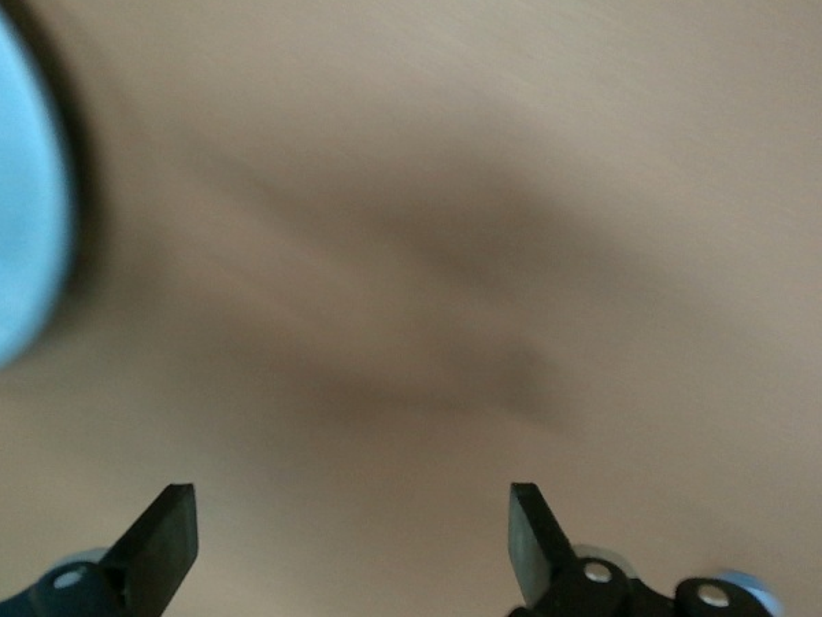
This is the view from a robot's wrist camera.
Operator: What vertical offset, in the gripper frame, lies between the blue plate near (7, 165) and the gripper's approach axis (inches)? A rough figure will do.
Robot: 4 up
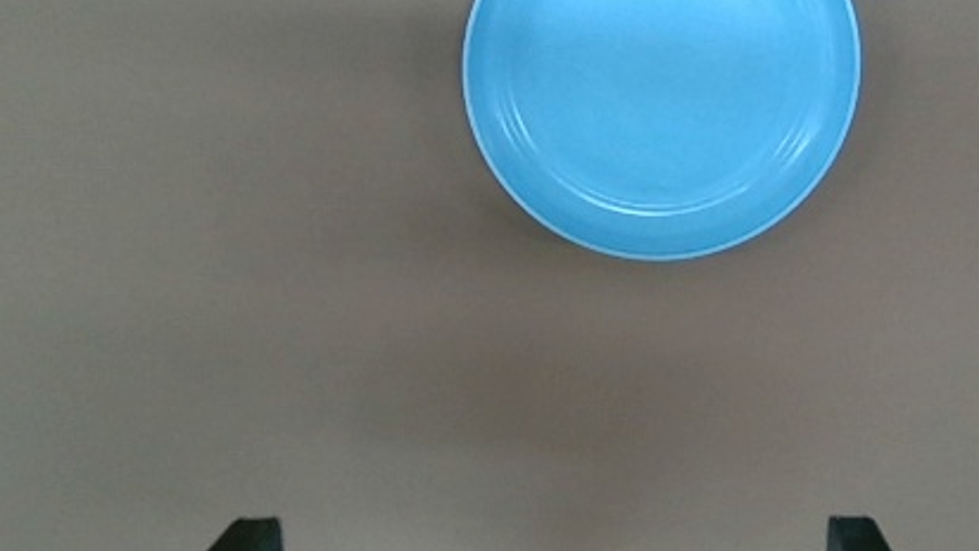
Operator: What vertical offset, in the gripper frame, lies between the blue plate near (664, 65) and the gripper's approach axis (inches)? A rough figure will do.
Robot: 4 up
